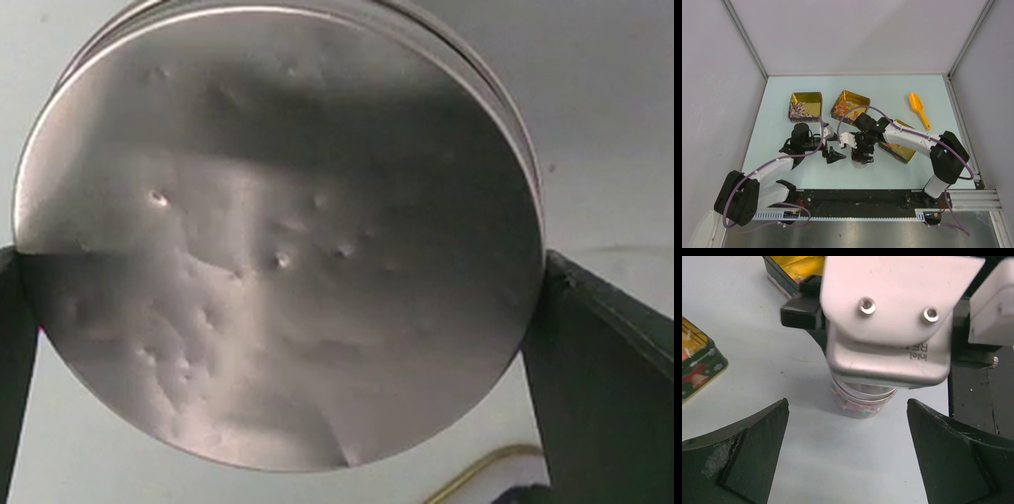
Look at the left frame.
How do the point at 603,49 and the round silver lid located at 278,242 compare, which is closer to the camera? The round silver lid located at 278,242.
Compute the norm of the vector from the round silver lid located at 278,242 to the point at 453,127. (in inches) Approximately 1.2 in.
Find which of the point at 467,450 and the point at 265,312 lies farther from the camera. The point at 467,450.
Give me the range from the camera to the point at 61,123. (in inches) Approximately 4.9 in.
How far back from the lens is the point at 633,144 (inches)? Approximately 8.2 in.
